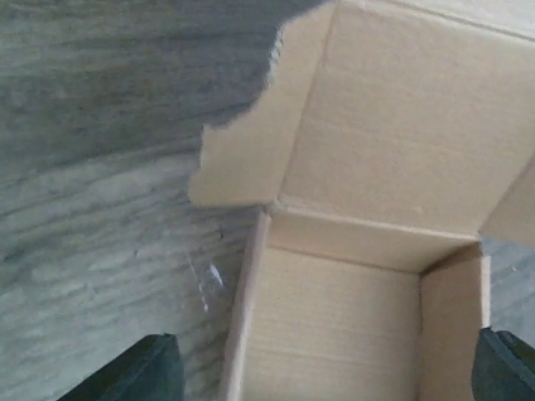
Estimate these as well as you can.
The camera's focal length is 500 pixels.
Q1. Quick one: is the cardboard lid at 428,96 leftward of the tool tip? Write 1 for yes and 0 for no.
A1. 0

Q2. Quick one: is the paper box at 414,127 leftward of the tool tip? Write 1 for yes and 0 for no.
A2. 0

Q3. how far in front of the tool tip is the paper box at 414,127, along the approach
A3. 4.4 inches

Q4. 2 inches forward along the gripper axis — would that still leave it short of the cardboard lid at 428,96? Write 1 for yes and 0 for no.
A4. 1

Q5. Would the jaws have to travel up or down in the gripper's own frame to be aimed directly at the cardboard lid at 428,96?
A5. up

